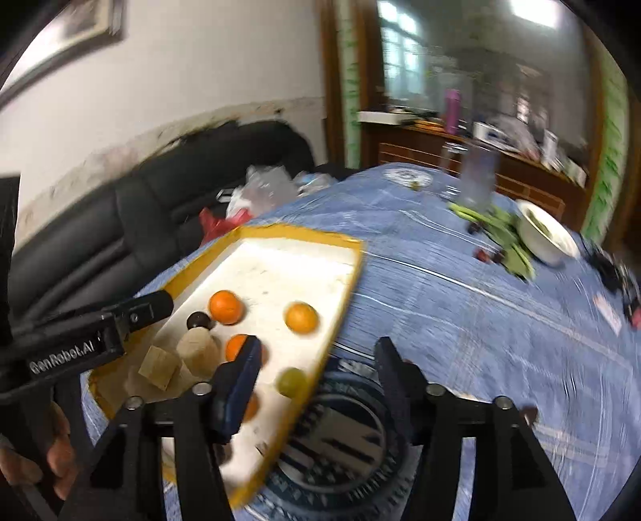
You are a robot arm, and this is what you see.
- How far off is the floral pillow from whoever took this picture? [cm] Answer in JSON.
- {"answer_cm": null}
